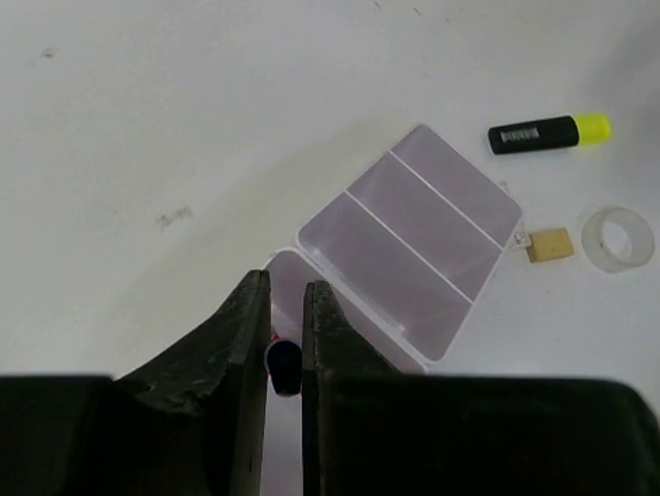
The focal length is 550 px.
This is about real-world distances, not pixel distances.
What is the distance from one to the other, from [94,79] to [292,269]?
25.9 centimetres

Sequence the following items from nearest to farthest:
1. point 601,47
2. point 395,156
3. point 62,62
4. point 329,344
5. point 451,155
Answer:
point 329,344 → point 395,156 → point 451,155 → point 62,62 → point 601,47

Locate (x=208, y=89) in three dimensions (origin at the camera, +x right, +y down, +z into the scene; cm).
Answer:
(-9.7, -12.6, 43.0)

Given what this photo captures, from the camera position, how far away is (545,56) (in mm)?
499

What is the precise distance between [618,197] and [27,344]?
0.47m

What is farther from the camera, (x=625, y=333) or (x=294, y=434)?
(x=625, y=333)

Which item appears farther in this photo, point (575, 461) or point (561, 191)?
point (561, 191)

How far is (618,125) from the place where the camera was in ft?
1.61

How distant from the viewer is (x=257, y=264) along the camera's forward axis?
40.0cm

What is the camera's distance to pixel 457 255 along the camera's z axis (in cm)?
33.7

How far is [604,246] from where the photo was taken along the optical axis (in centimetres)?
45.1

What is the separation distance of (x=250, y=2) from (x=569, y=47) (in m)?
0.29

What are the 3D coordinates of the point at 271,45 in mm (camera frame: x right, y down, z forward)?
(-49, -169, 452)

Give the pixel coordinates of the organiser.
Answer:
(414, 236)

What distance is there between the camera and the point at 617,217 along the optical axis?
0.46m

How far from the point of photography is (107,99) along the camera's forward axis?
41.3 cm

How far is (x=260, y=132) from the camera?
1.405 feet

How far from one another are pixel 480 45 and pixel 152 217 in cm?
32.2
